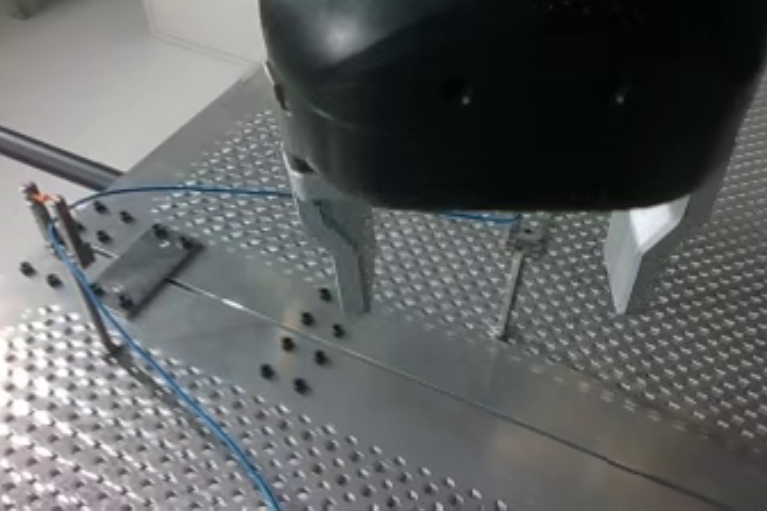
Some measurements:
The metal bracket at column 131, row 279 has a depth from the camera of 23.8 inches.
